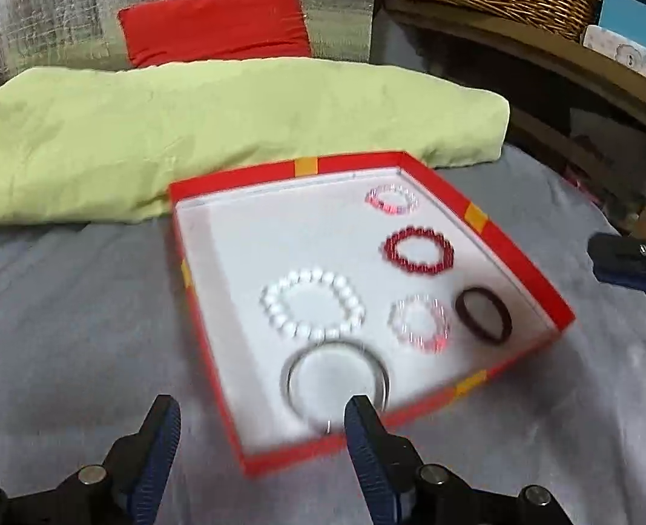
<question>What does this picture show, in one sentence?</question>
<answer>A shallow white tray with a red and yellow rim holds several bracelets on a grey cloth, with a pale green cloth-like item behind it and black gripper parts in front.</answer>
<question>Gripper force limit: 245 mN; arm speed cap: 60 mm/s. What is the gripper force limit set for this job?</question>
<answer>The gripper force limit is 245 mN.</answer>
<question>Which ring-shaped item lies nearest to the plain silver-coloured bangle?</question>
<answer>The white beaded bracelet</answer>
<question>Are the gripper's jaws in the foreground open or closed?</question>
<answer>Open</answer>
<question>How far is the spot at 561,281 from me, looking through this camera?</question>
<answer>Roughly 332 mm from the viewpoint.</answer>
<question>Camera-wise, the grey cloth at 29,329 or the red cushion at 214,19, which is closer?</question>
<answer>I'd say the grey cloth.</answer>
